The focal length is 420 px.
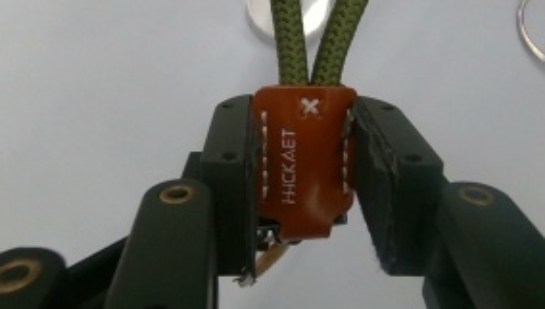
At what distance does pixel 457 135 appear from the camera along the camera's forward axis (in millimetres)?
289

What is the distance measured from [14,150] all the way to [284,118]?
0.242 metres

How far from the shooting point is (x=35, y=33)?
0.288 metres

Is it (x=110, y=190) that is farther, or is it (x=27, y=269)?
(x=110, y=190)

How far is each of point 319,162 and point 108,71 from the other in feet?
0.740

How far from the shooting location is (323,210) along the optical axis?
110 millimetres

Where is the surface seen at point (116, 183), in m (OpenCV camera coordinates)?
(-0.102, 0.019, 0.273)

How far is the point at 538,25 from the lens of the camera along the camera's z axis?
1.007 ft

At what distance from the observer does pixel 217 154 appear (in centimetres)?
8.3

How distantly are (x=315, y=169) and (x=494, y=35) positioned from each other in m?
0.267

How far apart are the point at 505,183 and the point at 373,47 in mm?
132

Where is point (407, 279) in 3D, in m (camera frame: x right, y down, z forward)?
(0.088, 0.081, 0.271)

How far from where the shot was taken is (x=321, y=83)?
10.7 centimetres

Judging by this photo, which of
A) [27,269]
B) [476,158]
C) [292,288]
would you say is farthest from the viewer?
[476,158]

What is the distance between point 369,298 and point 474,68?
0.589 ft

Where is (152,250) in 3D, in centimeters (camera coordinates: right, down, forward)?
(-1.8, 1.4, 6.3)

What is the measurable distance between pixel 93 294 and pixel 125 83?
236 mm

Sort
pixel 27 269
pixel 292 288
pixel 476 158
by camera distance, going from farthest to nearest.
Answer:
pixel 476 158 > pixel 292 288 > pixel 27 269

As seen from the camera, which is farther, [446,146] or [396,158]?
[446,146]

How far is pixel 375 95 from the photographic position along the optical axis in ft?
0.954

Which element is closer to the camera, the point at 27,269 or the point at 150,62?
the point at 27,269

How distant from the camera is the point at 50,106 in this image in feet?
0.917

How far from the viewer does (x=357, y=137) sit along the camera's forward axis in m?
0.102
